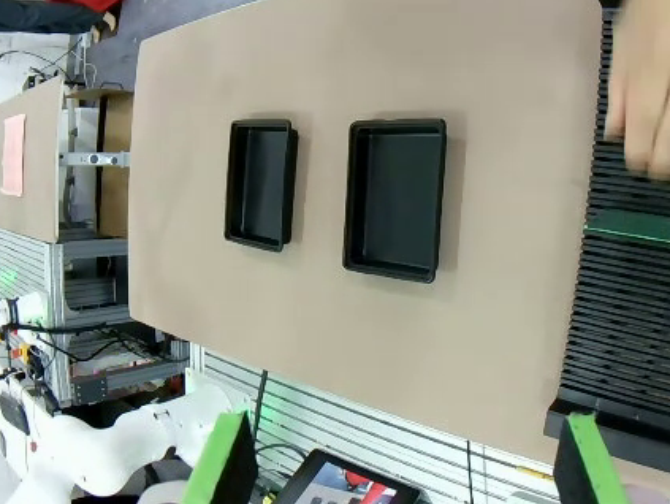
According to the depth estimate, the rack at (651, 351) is 48 centimeters from the camera.
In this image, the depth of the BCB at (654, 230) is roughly 47 centimeters.
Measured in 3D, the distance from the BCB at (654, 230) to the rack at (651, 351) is 12 centimeters.
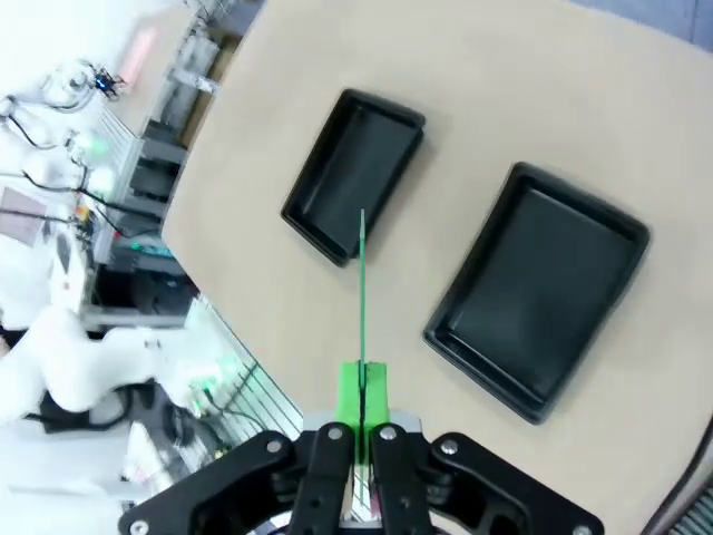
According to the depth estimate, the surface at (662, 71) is 26 centimeters from the camera.
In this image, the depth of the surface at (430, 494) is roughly 10 centimeters.
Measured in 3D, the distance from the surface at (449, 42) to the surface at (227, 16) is 299 centimeters.
